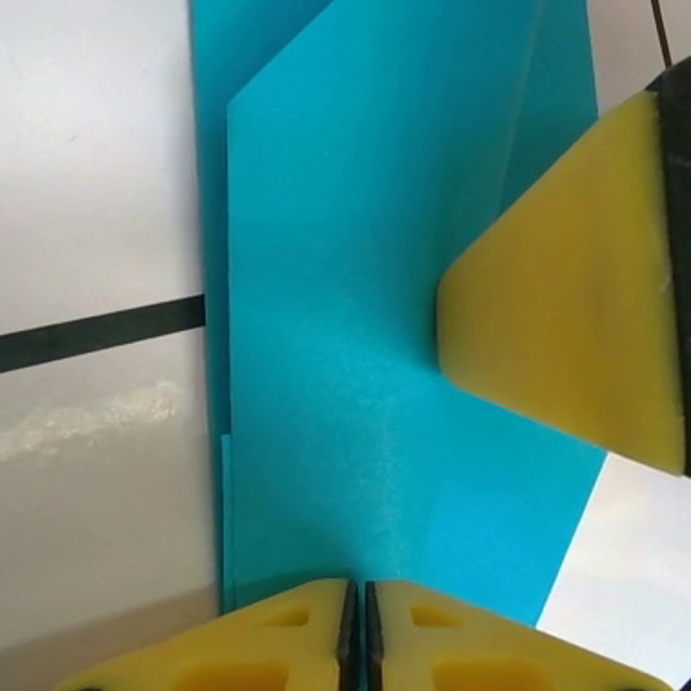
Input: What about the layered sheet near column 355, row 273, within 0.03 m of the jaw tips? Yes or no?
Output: no
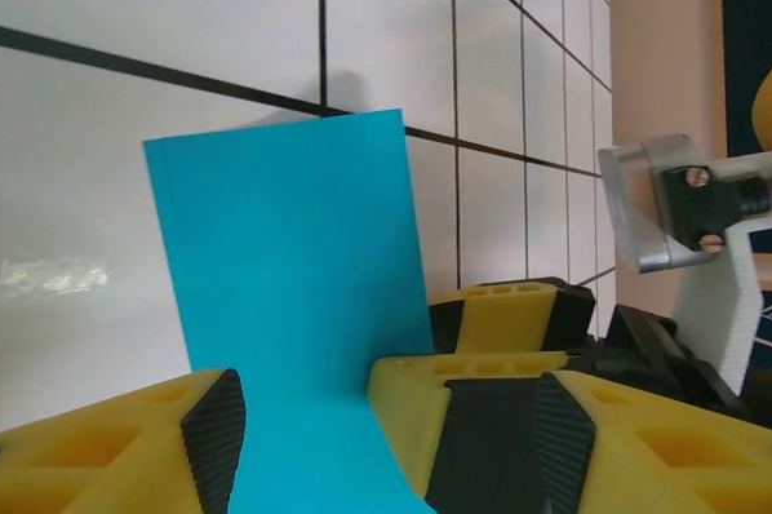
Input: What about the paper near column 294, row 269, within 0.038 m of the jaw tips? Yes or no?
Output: no
